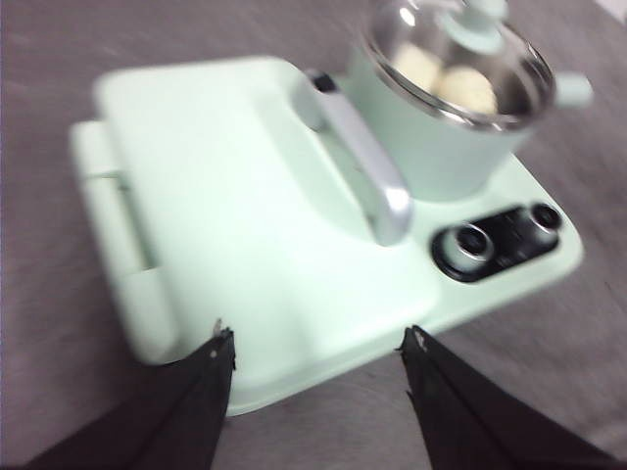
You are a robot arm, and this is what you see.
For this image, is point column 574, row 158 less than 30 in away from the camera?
yes
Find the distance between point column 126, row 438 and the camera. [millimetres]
74 mm
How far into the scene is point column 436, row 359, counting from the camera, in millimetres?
99 mm
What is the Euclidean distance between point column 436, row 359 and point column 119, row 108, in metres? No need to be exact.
0.29 m
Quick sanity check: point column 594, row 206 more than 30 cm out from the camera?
yes
